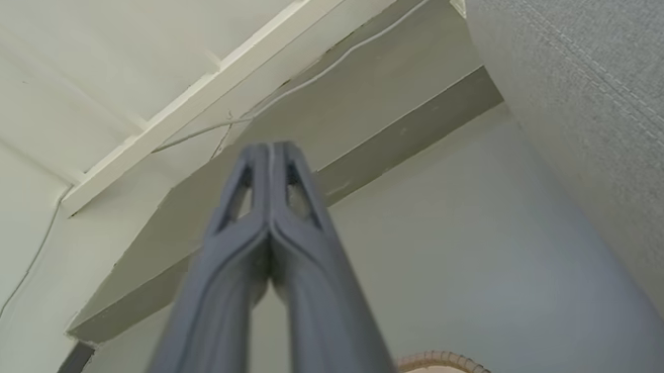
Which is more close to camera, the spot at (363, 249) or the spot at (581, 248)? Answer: For the spot at (363, 249) versus the spot at (581, 248), closer to the camera is the spot at (581, 248).
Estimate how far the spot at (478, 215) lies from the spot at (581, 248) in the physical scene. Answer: distance from the spot at (581, 248) to the spot at (478, 215) is roughly 12.3 cm
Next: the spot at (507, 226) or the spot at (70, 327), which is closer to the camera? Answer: In the comparison between the spot at (507, 226) and the spot at (70, 327), the closer to the camera is the spot at (507, 226).
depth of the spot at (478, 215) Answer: In camera coordinates, the spot at (478, 215) has a depth of 64.8 cm.
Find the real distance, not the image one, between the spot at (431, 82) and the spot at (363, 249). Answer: Between the spot at (431, 82) and the spot at (363, 249), the distance is 25.8 cm.
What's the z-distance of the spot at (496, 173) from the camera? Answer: The spot at (496, 173) lies at roughly 66.8 cm from the camera.
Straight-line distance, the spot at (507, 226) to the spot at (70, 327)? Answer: In the real scene, the spot at (507, 226) and the spot at (70, 327) are separated by 86.2 cm, point to point.
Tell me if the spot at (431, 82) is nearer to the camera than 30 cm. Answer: nope
